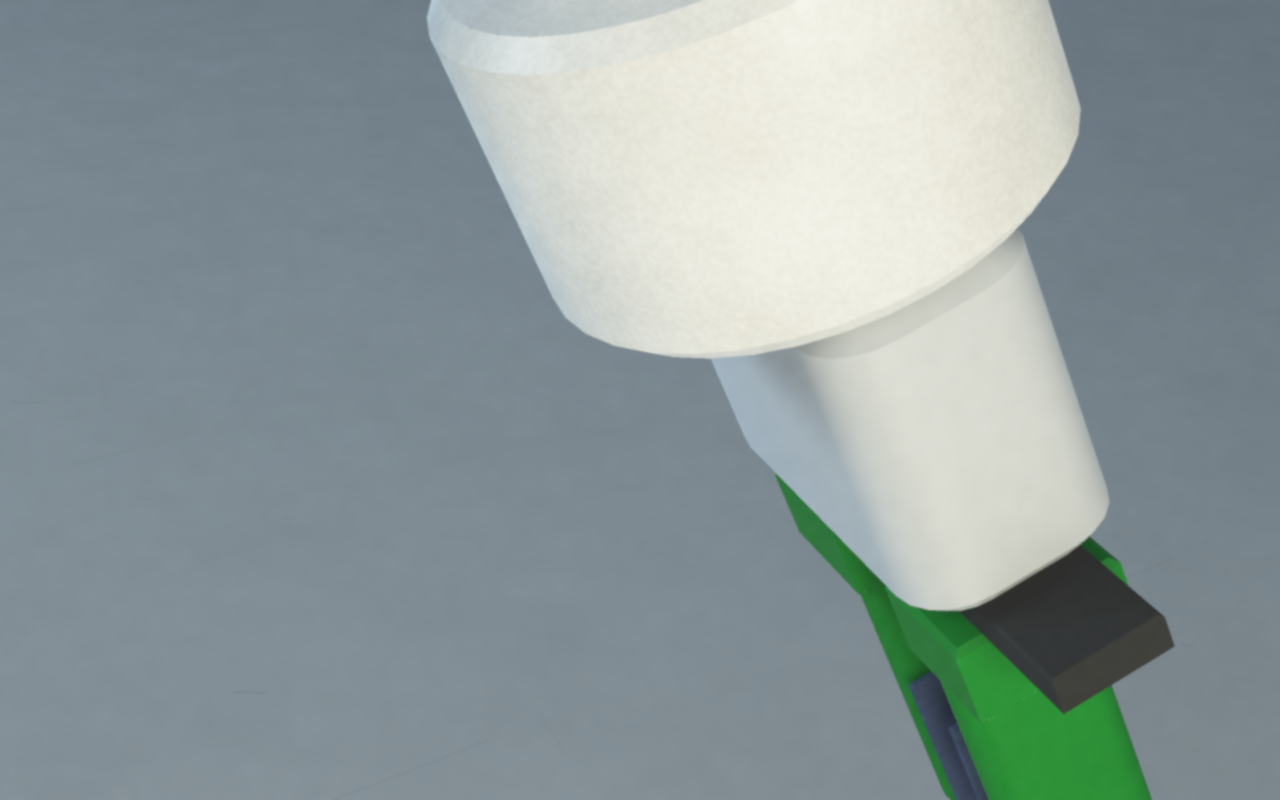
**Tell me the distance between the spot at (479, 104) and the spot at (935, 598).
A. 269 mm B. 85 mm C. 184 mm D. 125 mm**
B

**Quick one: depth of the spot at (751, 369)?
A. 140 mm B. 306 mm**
B

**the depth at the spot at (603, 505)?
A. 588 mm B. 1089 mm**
B

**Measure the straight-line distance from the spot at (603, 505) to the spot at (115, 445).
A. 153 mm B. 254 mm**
B

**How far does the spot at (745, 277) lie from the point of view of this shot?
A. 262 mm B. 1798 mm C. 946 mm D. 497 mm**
A

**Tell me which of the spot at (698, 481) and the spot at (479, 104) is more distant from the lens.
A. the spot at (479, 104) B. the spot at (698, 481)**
B

